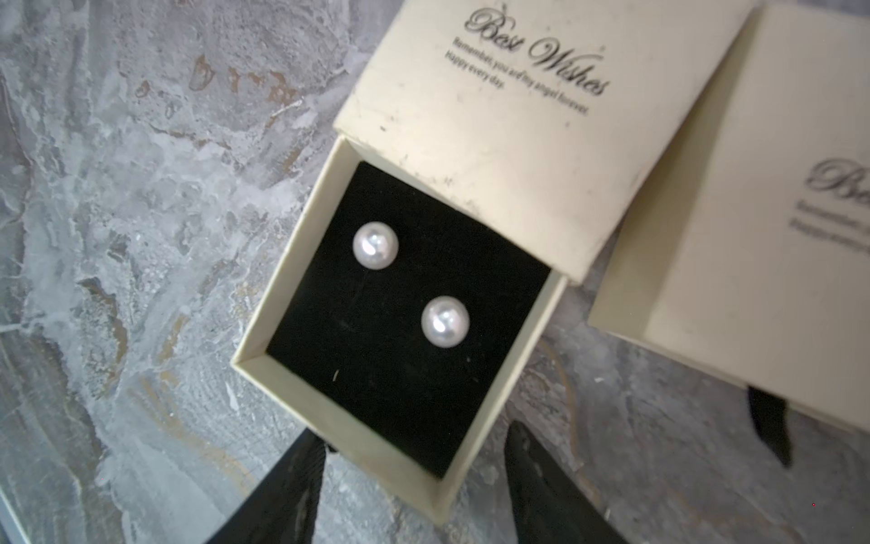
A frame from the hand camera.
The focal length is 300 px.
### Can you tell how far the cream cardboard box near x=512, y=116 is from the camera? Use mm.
82mm

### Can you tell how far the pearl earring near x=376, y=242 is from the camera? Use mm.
97mm

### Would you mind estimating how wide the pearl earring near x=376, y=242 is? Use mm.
15mm

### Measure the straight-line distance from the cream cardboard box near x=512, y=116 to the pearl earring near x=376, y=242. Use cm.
5.2cm

